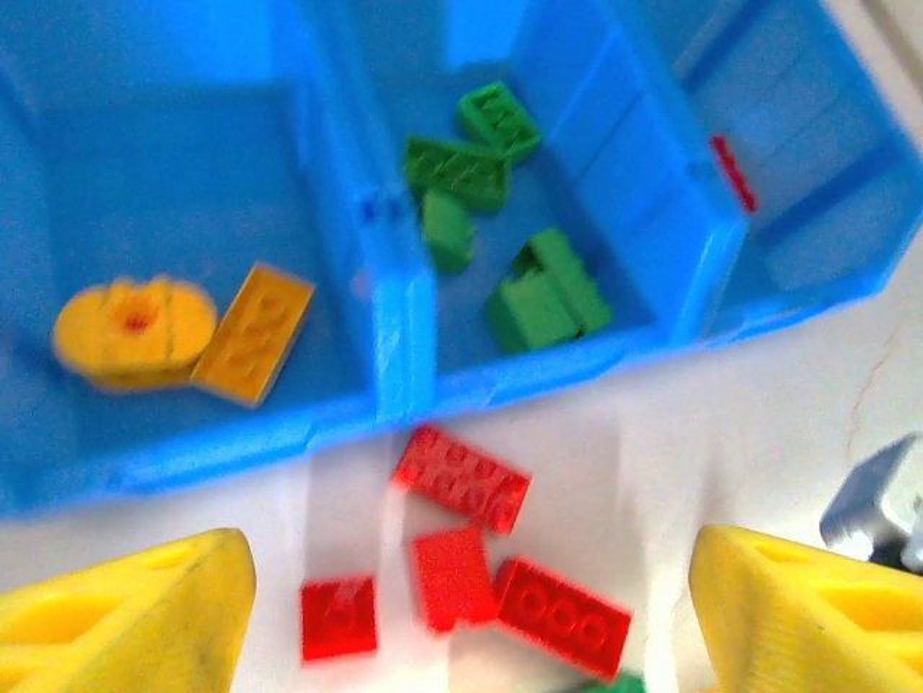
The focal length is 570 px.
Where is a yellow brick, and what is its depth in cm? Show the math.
Position in the image: (255, 332)
Opposite edges: (222, 396), (288, 274)
Size in pixels = sqrt((288 - 222)**2 + (396 - 274)**2) = 139 px
Actual size ~ 6.7 cm
Depth = focal length * actual size / size in pixels = 570 * 6.7 / 139 = 27.5 cm
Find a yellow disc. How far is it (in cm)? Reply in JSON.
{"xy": [134, 331], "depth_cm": 24.4}
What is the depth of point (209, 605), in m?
0.08
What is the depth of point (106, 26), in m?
0.27
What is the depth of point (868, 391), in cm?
38.6
